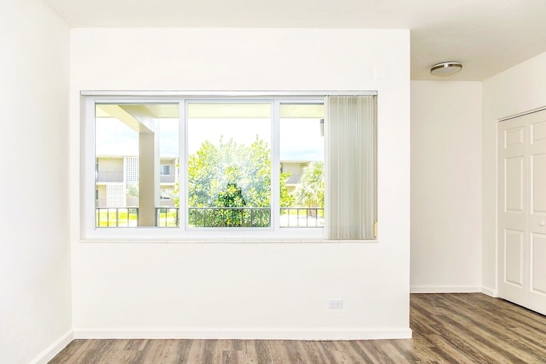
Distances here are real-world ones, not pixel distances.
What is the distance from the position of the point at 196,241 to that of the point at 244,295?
1.99 feet

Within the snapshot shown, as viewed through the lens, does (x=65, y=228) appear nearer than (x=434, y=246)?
Yes

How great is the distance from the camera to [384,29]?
126 inches

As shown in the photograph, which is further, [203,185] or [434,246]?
[434,246]

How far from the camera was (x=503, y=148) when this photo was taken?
4375 mm

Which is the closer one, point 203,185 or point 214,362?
point 214,362

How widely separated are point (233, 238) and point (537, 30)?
3095mm

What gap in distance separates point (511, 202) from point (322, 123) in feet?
8.24

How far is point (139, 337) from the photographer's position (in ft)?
10.4

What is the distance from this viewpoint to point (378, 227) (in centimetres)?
323

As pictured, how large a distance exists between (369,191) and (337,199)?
10.9 inches

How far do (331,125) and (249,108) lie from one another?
0.73 meters

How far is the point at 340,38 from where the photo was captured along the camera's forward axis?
127 inches

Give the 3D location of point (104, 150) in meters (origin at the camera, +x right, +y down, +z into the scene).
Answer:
(-1.47, -0.27, 3.35)

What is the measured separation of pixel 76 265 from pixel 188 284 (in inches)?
37.2

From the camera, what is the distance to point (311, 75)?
3219 mm

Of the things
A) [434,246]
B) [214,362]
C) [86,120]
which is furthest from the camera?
[434,246]

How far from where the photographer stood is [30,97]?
2.59 m

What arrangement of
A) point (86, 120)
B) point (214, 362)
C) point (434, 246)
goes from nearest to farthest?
point (214, 362)
point (86, 120)
point (434, 246)

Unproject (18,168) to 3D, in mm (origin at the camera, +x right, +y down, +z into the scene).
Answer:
(-1643, -86, 2467)

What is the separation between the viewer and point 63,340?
2984mm

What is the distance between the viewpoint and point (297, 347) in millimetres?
3037

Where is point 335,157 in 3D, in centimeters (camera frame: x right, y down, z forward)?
(53, -21, 325)
